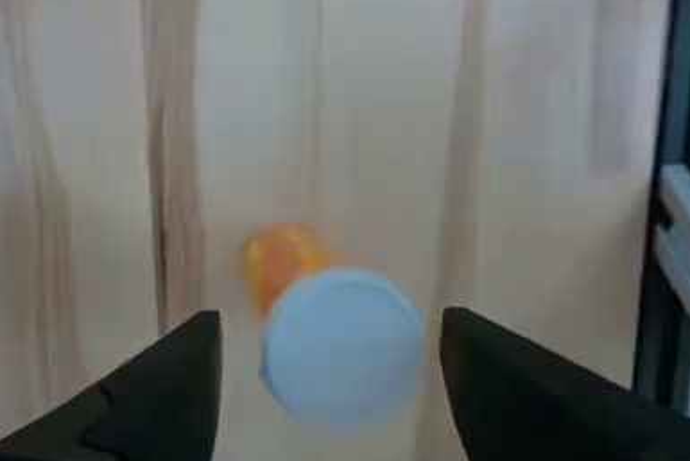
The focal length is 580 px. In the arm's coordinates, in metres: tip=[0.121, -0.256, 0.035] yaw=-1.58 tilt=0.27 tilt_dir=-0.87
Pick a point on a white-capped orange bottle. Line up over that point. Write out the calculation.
White-capped orange bottle: pixel (330, 338)
Where the gripper would land: (332, 336)
Gap right in the image ≈ -0.004 m
Gap up in the image ≈ 0.004 m
Image right, in the arm's axes = (cos(yaw), sin(yaw)) = (cos(-1.58), sin(-1.58)) = (-0.009, -1.000)
Image up, in the arm's axes = (-sin(yaw), cos(yaw)) = (1.000, -0.009)
Move = gap right × image right + gap up × image up = -0.004 × (-0.009, -1.000) + 0.004 × (1.000, -0.009) = (0.004, 0.004) m
New position = tip + move = (0.121, -0.256) + (0.004, 0.004) = (0.125, -0.252) m
Distance to move = √(0.004² + 0.004²) = 0.006 m
Lined up already (within 0.02 m)? 0.006 < 0.02, so yes
